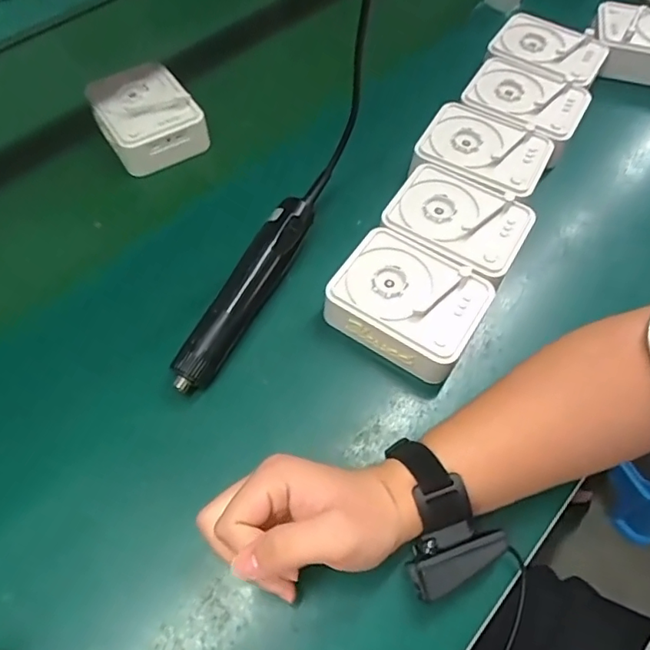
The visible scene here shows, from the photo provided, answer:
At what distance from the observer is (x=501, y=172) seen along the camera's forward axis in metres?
0.531

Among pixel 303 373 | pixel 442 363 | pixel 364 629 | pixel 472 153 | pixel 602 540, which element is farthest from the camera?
pixel 602 540

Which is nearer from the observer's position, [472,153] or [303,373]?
[303,373]

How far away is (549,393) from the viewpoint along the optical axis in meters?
0.381

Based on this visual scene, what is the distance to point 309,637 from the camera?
0.373 m

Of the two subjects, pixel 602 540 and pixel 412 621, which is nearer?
pixel 412 621

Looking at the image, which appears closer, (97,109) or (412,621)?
(412,621)

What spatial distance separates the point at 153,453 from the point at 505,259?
354 millimetres

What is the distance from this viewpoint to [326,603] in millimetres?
382

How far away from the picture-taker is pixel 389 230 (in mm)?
496

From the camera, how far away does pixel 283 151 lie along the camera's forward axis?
0.624 metres

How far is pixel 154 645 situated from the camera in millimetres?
365

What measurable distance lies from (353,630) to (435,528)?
3.74 inches

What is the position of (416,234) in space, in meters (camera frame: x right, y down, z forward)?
(0.084, -0.083, 0.495)

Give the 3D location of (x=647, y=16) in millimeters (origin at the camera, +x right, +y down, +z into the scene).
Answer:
(396, -379, 662)

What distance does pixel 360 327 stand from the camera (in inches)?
18.12

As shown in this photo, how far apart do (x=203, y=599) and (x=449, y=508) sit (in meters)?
0.185

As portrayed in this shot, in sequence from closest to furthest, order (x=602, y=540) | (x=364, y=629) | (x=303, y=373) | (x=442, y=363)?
(x=364, y=629) < (x=442, y=363) < (x=303, y=373) < (x=602, y=540)

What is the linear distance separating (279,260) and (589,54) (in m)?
0.452

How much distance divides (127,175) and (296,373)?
30.7cm

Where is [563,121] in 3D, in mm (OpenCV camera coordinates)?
(255, -218, 577)

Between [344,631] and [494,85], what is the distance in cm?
55.8

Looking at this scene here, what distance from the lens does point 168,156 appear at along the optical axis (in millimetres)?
592
